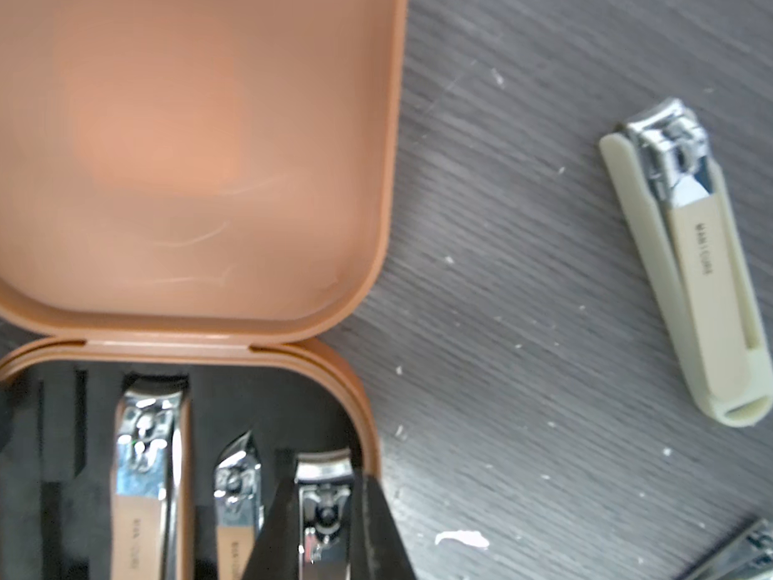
- Actual length of the small clipper at (668, 180), please. [cm]
- 8.6 centimetres
- At what distance from the camera does the small clipper at (668, 180) appear in cm?
- 10.5 centimetres
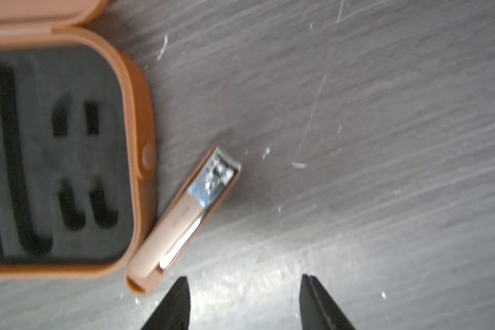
- Actual length of the brown-handled clipper, please. [cm]
- 8.6 centimetres
- At what distance from the camera does the brown-handled clipper appear in cm?
- 11.9 centimetres
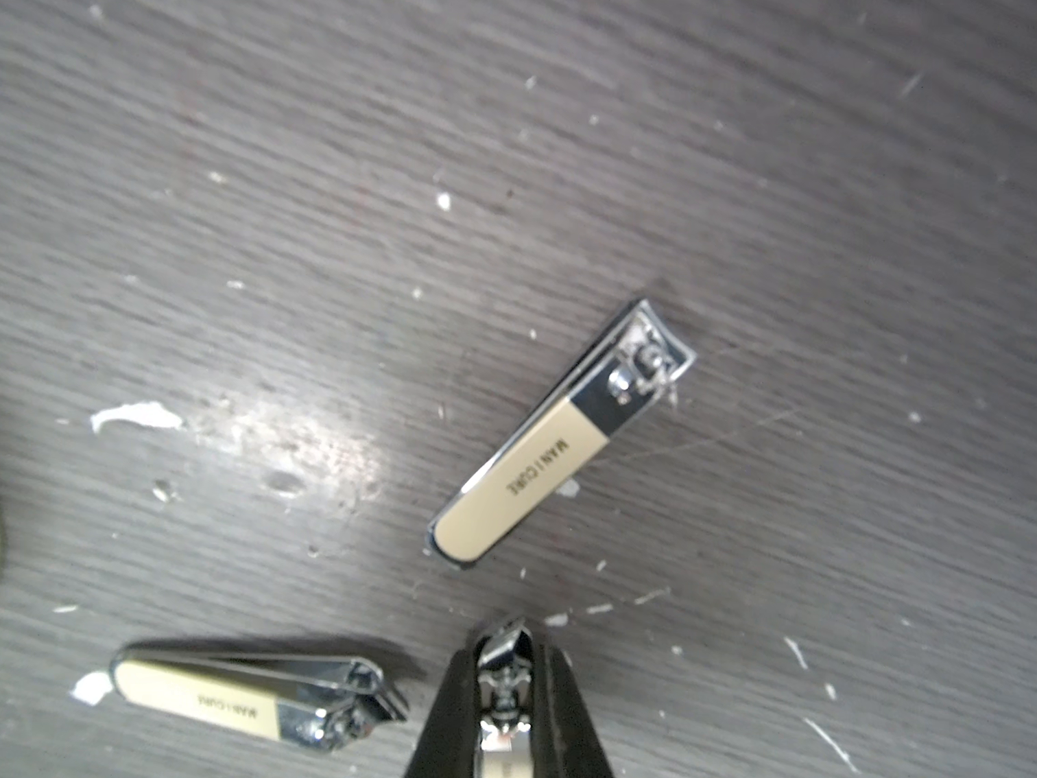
- At what distance from the camera does the small clipper at (635, 359) appear in cm?
- 7.4 centimetres
